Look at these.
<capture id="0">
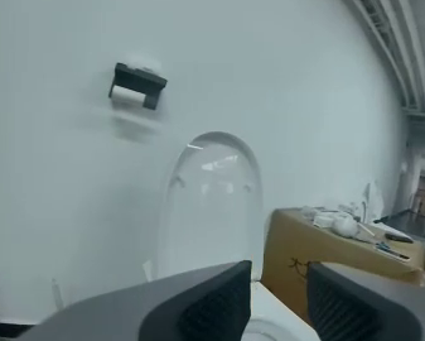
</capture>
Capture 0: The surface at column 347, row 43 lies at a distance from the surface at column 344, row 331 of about 1.929 m.
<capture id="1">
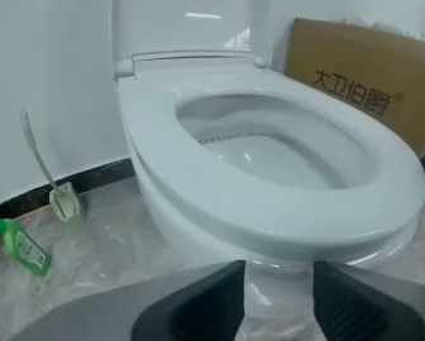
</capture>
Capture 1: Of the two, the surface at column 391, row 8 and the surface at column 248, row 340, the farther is the surface at column 391, row 8.
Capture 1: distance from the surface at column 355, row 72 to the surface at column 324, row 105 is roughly 0.400 m
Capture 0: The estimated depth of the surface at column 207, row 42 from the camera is 0.742 m.
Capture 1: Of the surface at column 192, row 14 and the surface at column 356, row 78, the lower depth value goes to the surface at column 192, row 14.
